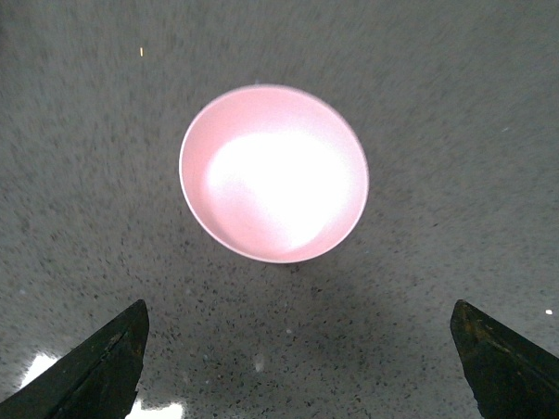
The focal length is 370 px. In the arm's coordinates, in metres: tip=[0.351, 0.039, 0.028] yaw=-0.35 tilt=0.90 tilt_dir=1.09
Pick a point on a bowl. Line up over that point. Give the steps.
Bowl: at (275, 175)
Spot straight below the gripper: (236, 342)
Offset right in the picture ≈ 0.023 m
Offset up in the picture ≈ 0.117 m
Picture right, in the arm's axes = (cos(yaw), sin(yaw)) = (cos(-0.35), sin(-0.35)) = (0.939, -0.343)
Picture up, in the arm's axes = (-sin(yaw), cos(yaw)) = (0.343, 0.939)
Move = offset right · picture right + offset up · picture up = 0.023 · (0.939, -0.343) + 0.117 · (0.343, 0.939) = (0.062, 0.102) m
Goal = tip + move = (0.351, 0.039) + (0.062, 0.102) = (0.413, 0.141) m
Distance to move = √(0.062² + 0.102²) = 0.119 m
Lined up already (within 0.02 m)? 0.119 ≥ 0.02, so no
